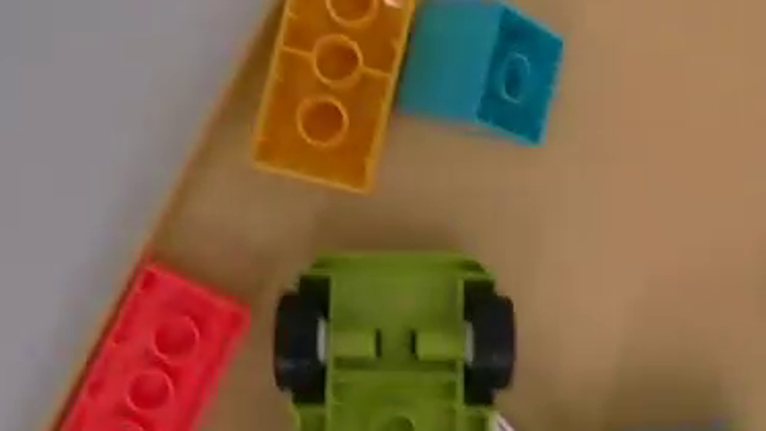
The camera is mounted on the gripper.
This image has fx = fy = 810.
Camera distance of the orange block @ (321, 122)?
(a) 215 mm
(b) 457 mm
a
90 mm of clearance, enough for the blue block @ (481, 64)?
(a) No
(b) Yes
b
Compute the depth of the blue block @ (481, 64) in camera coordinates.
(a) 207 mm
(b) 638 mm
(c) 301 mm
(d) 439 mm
a
